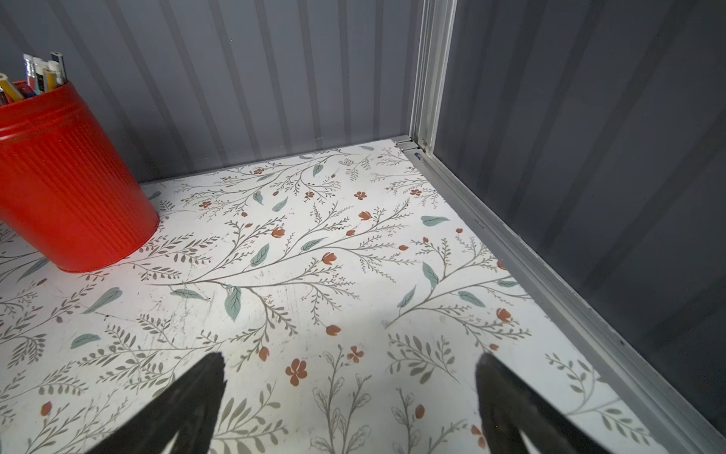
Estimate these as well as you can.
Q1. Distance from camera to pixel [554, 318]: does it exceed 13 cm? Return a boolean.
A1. true

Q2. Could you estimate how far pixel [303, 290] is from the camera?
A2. 24.4 cm

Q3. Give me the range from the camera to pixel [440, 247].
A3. 27.1 cm

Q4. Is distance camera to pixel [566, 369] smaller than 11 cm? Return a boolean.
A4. false

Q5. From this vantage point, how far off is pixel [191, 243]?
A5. 29.6 cm

